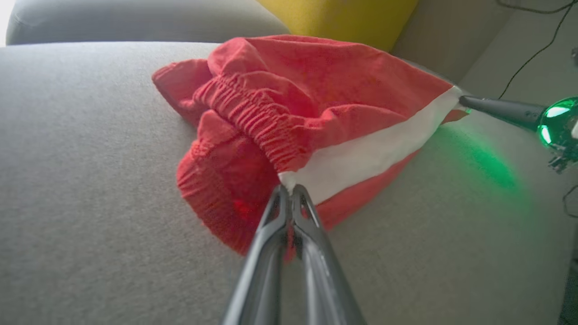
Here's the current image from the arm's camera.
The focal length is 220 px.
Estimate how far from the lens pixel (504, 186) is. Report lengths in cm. 25.1
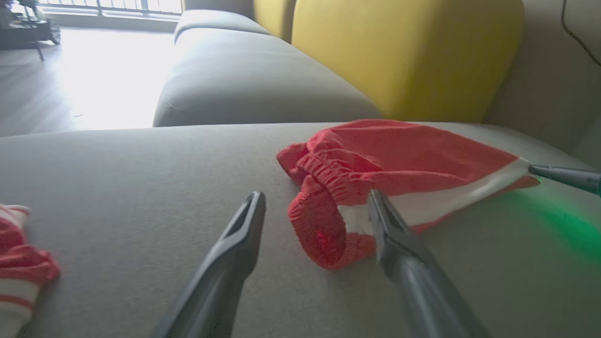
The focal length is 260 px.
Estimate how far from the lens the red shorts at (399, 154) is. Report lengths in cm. 28.3
